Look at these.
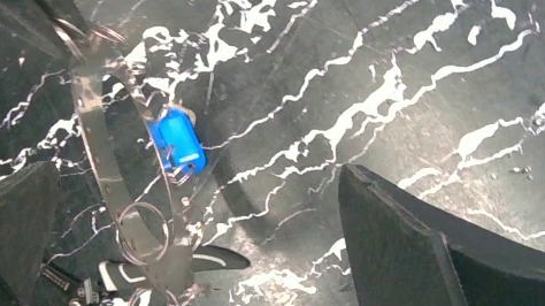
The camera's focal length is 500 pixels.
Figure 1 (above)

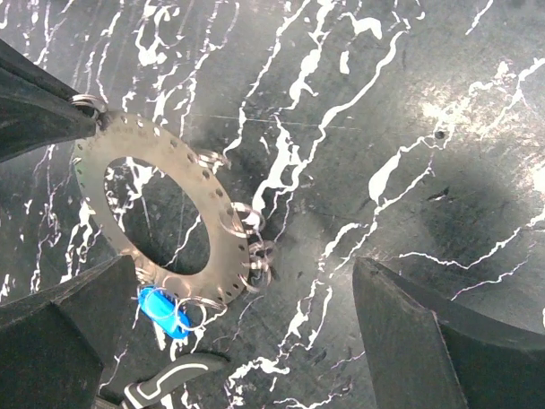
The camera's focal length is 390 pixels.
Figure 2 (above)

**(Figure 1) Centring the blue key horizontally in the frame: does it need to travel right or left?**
right

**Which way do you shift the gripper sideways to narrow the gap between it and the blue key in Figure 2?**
left

